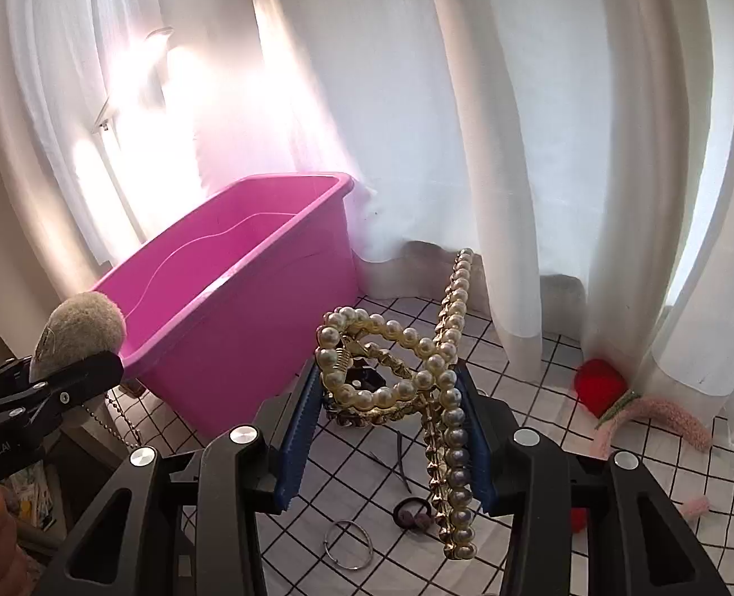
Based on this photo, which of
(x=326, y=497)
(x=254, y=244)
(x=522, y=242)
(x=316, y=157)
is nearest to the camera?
(x=522, y=242)

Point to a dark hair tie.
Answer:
[414, 515]

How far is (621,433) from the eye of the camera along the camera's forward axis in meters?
0.270

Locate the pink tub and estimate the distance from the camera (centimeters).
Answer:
[247,296], 32.6 centimeters

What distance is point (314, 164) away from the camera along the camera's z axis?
0.460 meters

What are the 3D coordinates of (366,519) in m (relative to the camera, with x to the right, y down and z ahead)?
(-0.003, 0.210, 0.281)

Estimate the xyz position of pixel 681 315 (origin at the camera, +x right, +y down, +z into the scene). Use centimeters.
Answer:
(26.8, 1.7, 20.5)

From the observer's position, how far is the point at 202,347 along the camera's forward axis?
0.961 ft

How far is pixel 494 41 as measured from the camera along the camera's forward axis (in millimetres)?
172

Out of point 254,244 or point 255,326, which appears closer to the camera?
point 255,326

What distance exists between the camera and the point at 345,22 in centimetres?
28.3

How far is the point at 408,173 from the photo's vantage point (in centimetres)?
39.7

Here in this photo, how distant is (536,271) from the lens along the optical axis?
278 millimetres

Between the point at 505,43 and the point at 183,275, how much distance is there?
516 mm

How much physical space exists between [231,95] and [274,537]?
0.589 m

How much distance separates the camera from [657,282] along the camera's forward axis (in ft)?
0.682

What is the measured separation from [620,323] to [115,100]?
88.4 centimetres

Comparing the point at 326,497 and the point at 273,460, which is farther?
the point at 326,497

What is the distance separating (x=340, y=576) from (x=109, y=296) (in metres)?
0.440
